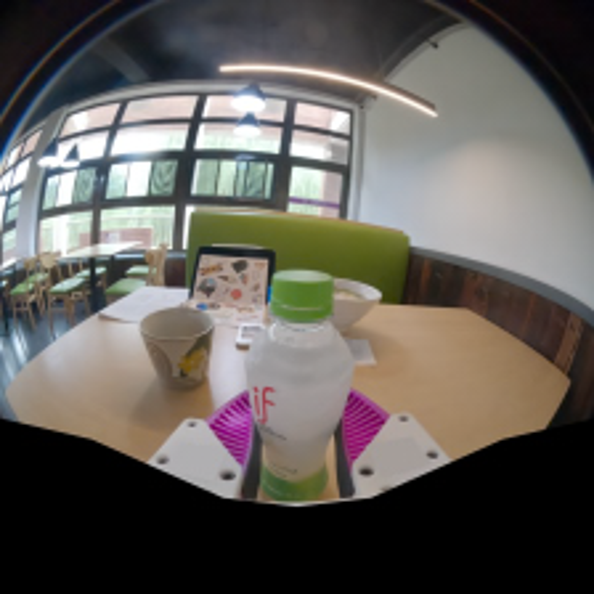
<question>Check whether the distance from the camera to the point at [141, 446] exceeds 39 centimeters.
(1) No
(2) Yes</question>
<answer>1</answer>
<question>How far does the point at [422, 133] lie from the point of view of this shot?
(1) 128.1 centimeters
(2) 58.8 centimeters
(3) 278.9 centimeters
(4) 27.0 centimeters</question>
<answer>1</answer>
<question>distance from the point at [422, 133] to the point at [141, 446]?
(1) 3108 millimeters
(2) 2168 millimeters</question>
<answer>2</answer>
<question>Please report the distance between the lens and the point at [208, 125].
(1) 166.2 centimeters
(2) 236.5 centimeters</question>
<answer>2</answer>
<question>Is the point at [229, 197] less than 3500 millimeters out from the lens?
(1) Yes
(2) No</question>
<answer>1</answer>
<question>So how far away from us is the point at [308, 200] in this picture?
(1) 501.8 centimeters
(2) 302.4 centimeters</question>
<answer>2</answer>
